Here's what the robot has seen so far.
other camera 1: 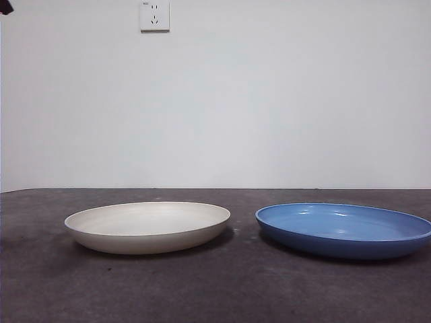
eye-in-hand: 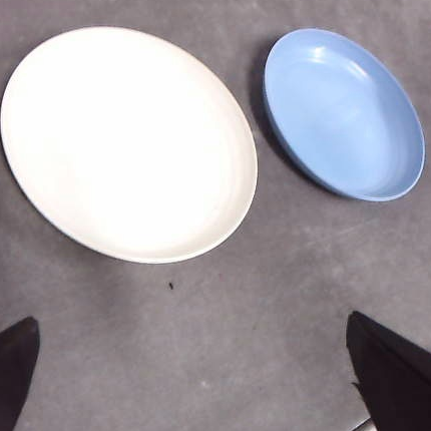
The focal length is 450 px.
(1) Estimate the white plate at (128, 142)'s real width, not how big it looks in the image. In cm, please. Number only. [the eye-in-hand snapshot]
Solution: 20
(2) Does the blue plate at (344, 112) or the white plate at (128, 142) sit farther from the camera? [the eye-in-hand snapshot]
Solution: blue plate
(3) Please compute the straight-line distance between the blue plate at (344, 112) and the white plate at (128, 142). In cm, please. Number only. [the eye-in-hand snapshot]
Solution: 26
